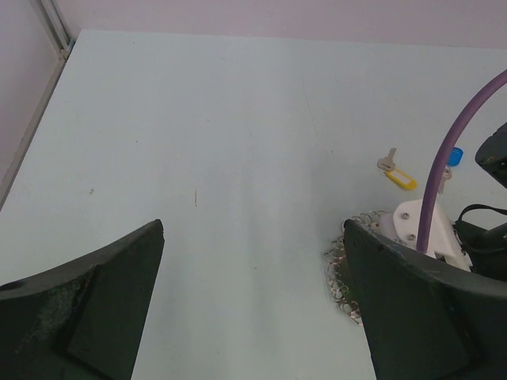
**How far forward, along the gripper's axis, is the yellow tag from the tips of the jaws? Use a full sentence.**
The approach depth from the fingertips to the yellow tag is about 23.1 cm.

**How far left or right should I steer the arm to line up with the yellow tag? Use a full sentence.**
Lining my fingers up with the yellow tag takes a sideways move of 21.5 cm to the right.

